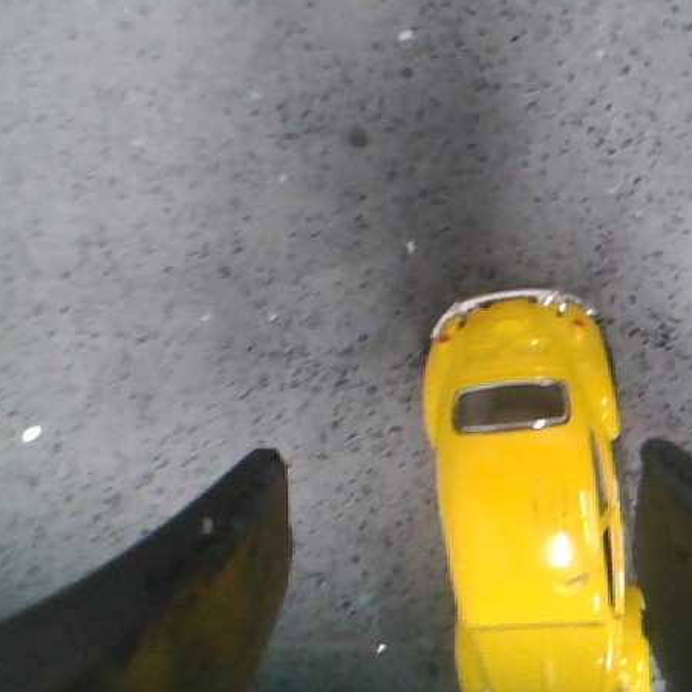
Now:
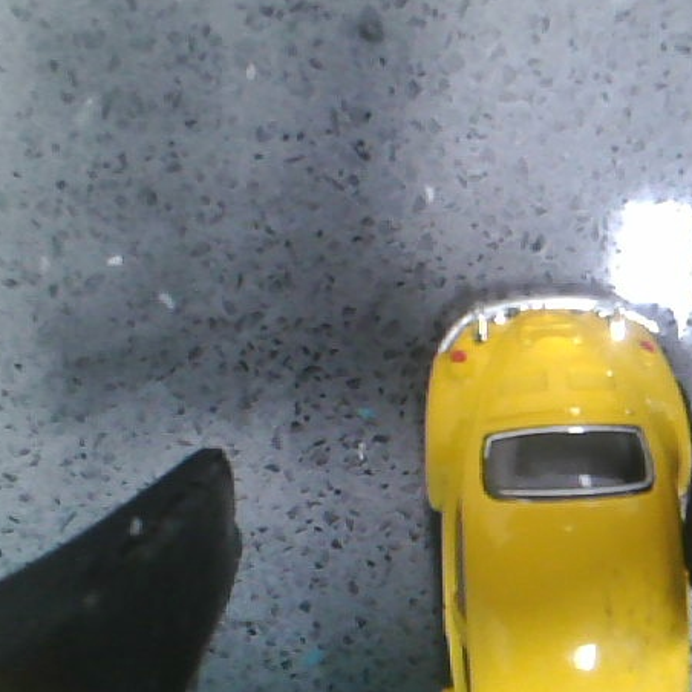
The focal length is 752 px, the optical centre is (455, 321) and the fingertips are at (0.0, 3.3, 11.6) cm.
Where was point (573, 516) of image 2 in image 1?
[511, 444]
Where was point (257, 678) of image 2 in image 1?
[327, 617]
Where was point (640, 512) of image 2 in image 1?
[556, 440]
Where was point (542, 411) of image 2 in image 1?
[496, 371]
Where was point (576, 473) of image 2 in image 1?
[516, 414]
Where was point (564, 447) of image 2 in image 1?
[509, 396]
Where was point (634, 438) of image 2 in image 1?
[559, 387]
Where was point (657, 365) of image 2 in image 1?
[586, 337]
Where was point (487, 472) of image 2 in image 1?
[455, 416]
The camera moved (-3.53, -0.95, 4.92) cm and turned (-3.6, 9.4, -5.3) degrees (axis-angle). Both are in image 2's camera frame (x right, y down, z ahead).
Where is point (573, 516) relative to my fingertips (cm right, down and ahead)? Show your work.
Same point in image 1: (511, 444)
Lens distortion: small
Without the rotation = (511, 444) rotated by (3.6, -9.4, 5.3) degrees = (378, 395)
Disparity in x = 378 - 573 = -195 px
Pixels from centre = 378 - 455 = -77 px
Depth = (focal length · move right - pixels from centre · move ahead) / disparity = (752 · (-3.53) - (-77) · 4.92) / (-195) = (-2654.56 - (-378.84)) / (-195) = -2275.72 / (-195) = 11.7 cm
Right of the camera = (x - centre x) · depth / focal length = (573 - 455) · 11.7 / 752 = 1.8 cm
Down from the camera = (y - centre y) · depth / focal length = (516 - 321) · 11.7 / 752 = 3.0 cm
Offset = (right, down, depth) - fingertips = (1.8, 3.0, 11.7) - (0.0, 3.3, 11.6) = (1.8, -0.3, 0.1) cm
Between the fingers? yes
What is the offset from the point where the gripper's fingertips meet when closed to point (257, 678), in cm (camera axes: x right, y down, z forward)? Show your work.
Same point in image 1: (327, 617)
Lens distortion: small
Without the rotation = (327, 617) rotated by (3.6, -9.4, 5.3) degrees = (174, 557)
Disparity in y = 557 - 678 = -121 px
Pixels from centre = 557 - 321 = 236 px
Depth = (focal length · move down - pixels from centre · move ahead) / disparity = (752 · (-0.95) - 236 · 4.92) / (-121) = (-714.4 - 1161.12) / (-121) = -1875.52 / (-121) = 15.5 cm
Right of the camera = (x - centre x) · depth / focal length = (257 - 455) · 15.5 / 752 = -4.1 cm
Down from the camera = (y - centre y) · depth / focal length = (678 - 321) · 15.5 / 752 = 7.4 cm
Offset = (right, down, depth) - fingertips = (-4.1, 7.4, 15.5) - (0.0, 3.3, 11.6) = (-4.1, 4.1, 3.9) cm
Between the fingers? no
